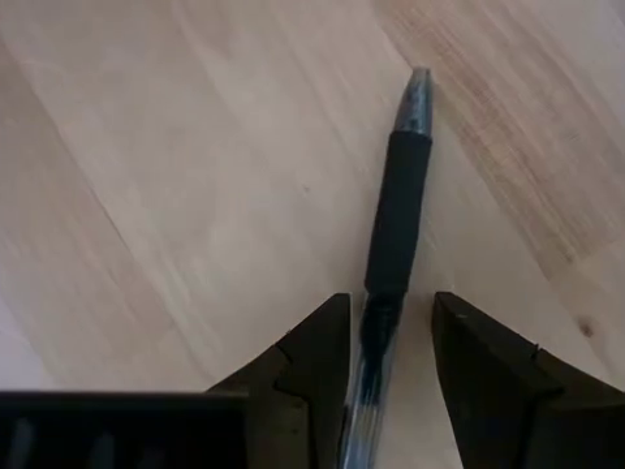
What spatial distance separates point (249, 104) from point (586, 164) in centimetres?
8.6

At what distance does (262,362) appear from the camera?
6.8 centimetres

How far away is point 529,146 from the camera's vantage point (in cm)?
9.6

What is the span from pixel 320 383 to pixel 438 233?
0.06 meters

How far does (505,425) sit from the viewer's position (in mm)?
64

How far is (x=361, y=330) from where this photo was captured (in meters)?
0.10

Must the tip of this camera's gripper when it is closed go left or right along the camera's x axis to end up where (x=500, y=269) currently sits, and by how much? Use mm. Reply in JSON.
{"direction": "right", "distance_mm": 24}

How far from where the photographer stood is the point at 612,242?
0.09m

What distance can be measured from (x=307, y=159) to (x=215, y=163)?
2.6cm

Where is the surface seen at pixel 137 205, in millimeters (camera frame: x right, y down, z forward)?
(-50, -8, 126)

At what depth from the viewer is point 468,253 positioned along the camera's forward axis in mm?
101

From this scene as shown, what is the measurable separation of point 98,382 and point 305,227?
81 mm

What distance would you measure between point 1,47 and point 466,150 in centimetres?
14.0

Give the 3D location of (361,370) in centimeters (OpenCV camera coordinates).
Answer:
(1.2, 3.4, 10.3)

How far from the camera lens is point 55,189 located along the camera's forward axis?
13.4 centimetres

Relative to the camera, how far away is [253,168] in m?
0.12

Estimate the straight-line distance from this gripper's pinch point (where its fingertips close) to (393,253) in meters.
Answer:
0.02

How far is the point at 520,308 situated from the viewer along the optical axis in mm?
98

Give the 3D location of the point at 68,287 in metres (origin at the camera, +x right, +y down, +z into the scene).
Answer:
(-0.073, 0.016, 0.135)

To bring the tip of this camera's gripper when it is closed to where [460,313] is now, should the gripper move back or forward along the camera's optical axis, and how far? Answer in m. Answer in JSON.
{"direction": "back", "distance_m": 0.021}

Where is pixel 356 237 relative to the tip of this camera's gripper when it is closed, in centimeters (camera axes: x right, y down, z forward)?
(-1.0, -1.9, 0.1)
